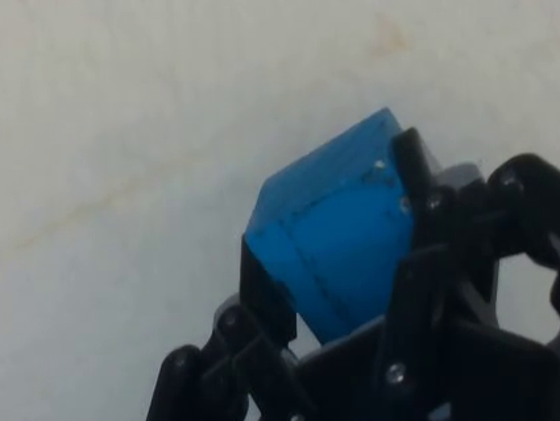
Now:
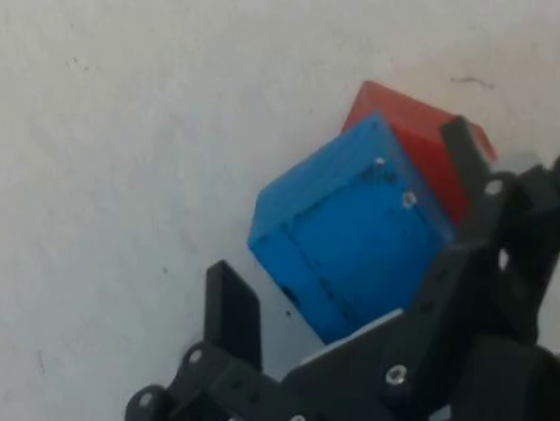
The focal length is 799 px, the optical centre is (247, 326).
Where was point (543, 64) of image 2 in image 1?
out of view
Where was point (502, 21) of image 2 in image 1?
out of view
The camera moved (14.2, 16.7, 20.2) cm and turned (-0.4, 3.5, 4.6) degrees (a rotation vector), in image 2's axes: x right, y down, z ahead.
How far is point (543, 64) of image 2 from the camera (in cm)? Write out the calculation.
Same point in image 1: out of view, so can't triangulate
Depth ≈ 29.8 cm
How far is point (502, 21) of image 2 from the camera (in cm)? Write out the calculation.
Same point in image 1: out of view, so can't triangulate
Depth ≈ 29.2 cm
